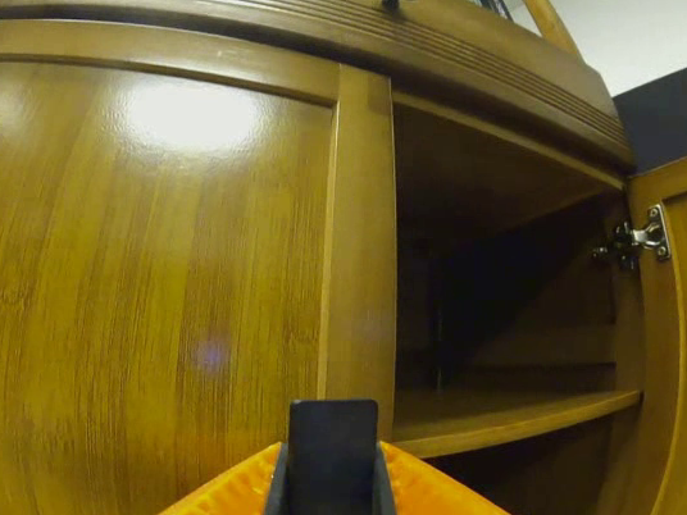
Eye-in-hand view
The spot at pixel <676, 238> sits 0.267 meters from the camera.
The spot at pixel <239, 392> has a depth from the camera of 0.143 meters.
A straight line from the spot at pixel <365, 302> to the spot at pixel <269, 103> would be 0.112 meters long.
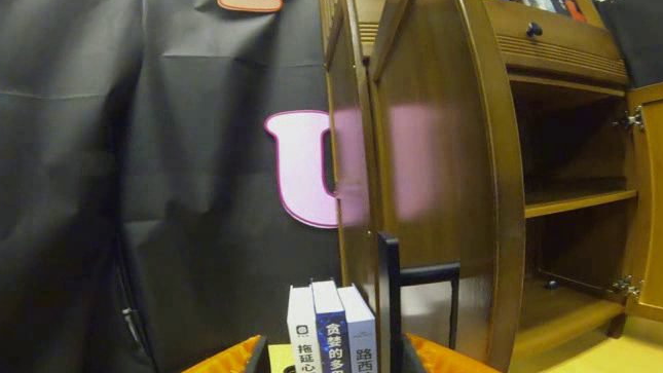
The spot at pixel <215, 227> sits 0.620 meters from the camera.
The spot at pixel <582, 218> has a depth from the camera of 0.611 meters.
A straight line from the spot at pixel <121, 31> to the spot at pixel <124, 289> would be 0.540 meters long.
